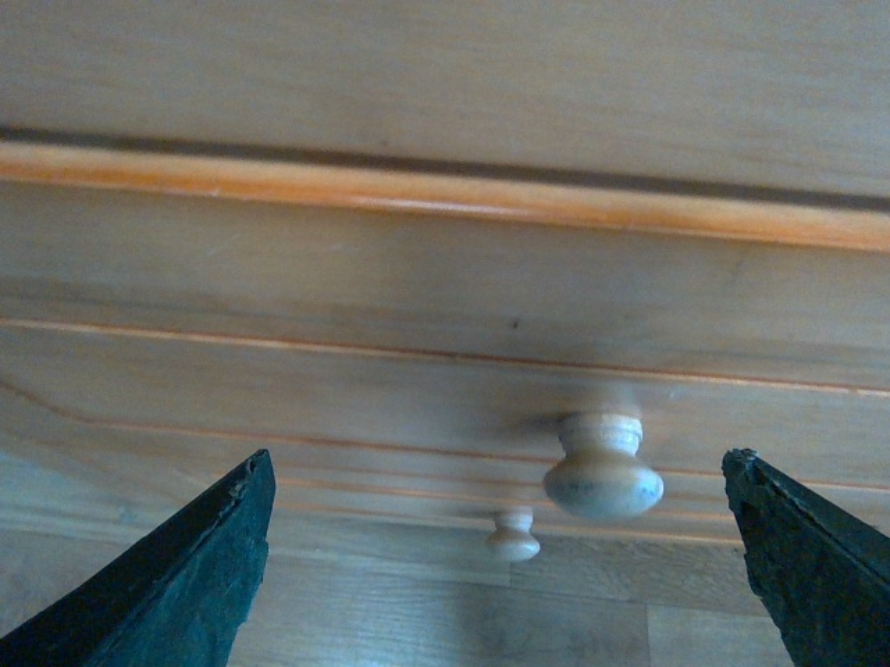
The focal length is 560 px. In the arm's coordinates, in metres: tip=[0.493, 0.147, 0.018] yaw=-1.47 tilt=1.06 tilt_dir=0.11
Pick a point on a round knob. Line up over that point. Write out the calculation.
Round knob: pixel (601, 482)
Spot straight below the gripper: (459, 616)
Offset right in the image ≈ 0.022 m
Offset up in the image ≈ 0.000 m
Image right, in the arm's axes = (cos(yaw), sin(yaw)) = (cos(-1.47), sin(-1.47)) = (0.101, -0.995)
Image up, in the arm's axes = (-sin(yaw), cos(yaw)) = (0.995, 0.101)
Move = offset right × image right + offset up × image up = 0.022 × (0.101, -0.995) + 0.000 × (0.995, 0.101) = (0.002, -0.022) m
New position = tip + move = (0.493, 0.147) + (0.002, -0.022) = (0.495, 0.125) m
Length of the move = √(0.002² + (-0.022)²) = 0.022 m
Lined up before moving (within 0.02 m)? 0.022 ≥ 0.02, so no
